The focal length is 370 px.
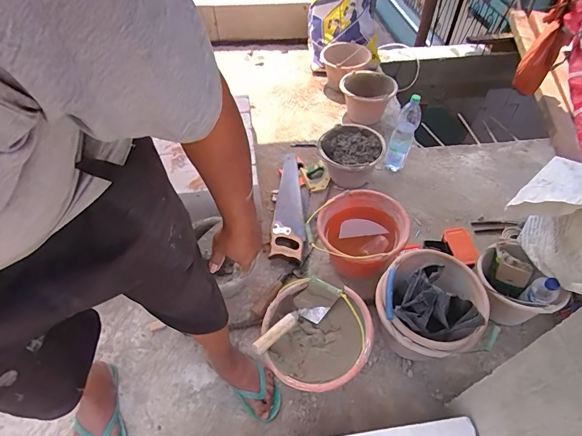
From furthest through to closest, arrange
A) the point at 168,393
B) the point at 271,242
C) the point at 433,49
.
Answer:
the point at 433,49 > the point at 271,242 > the point at 168,393

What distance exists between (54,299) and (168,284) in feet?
0.553

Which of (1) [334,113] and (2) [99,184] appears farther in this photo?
(1) [334,113]

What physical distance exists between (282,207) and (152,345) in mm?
651

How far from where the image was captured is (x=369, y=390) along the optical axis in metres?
1.003

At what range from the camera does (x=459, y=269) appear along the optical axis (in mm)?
1008

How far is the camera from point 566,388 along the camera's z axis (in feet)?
1.683

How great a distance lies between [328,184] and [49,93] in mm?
1324

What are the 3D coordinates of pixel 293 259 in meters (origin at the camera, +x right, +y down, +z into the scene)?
(0.011, 0.141, 1.254)

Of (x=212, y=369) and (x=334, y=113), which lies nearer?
(x=212, y=369)

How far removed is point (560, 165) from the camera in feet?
3.172

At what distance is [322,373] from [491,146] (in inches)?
55.58

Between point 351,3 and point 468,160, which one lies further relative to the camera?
point 351,3

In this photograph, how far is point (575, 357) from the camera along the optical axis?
1.609ft

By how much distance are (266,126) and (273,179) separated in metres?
0.399

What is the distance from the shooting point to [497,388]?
69.0 centimetres

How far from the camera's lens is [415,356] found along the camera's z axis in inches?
42.12

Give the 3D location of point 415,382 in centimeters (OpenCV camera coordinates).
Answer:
(35.9, 47.3, 102.6)

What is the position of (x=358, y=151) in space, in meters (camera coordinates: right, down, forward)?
(0.264, -0.257, 1.409)

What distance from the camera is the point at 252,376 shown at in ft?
3.261

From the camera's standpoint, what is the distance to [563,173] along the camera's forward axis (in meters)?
0.916

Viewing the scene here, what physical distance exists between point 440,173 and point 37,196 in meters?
1.514

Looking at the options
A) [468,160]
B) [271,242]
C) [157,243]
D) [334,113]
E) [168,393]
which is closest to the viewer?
[157,243]
